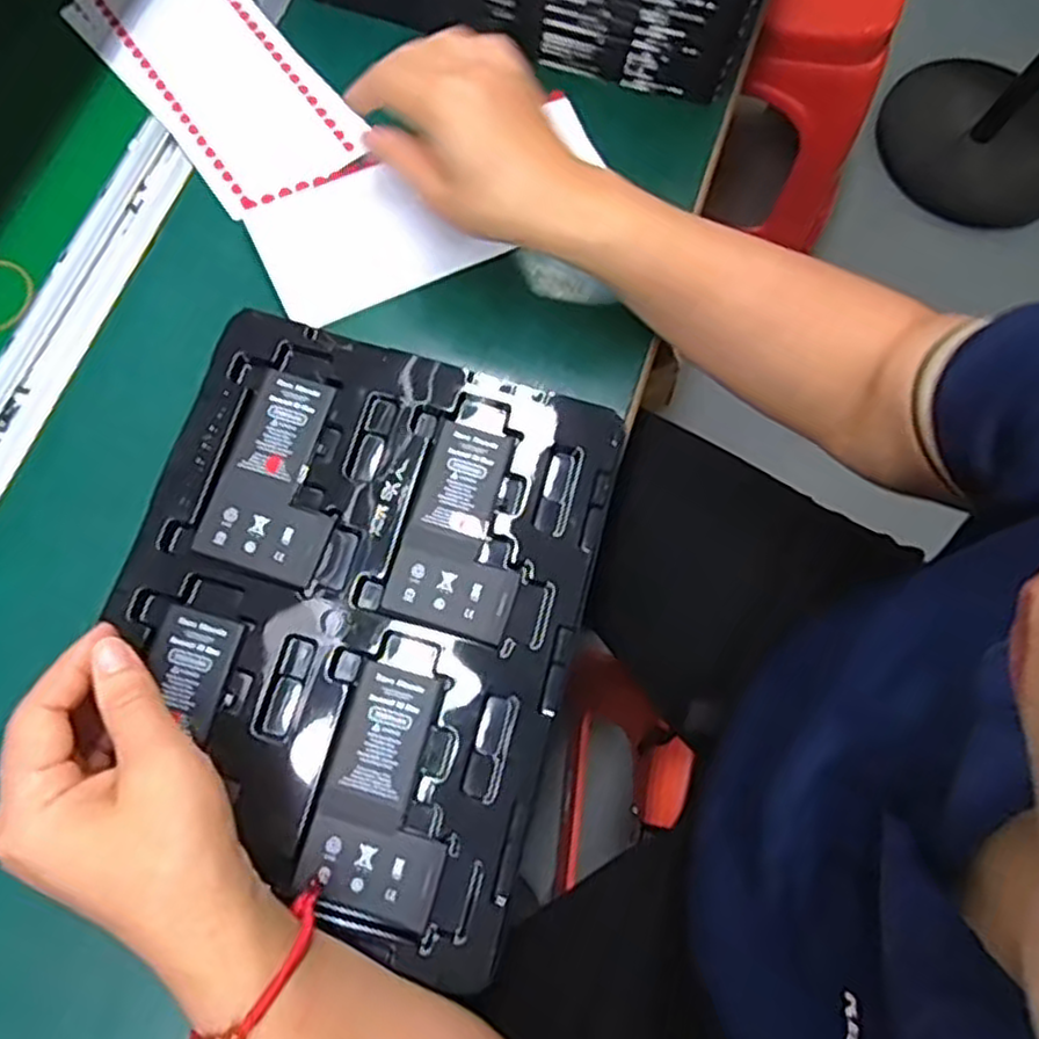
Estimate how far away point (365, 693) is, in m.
0.39
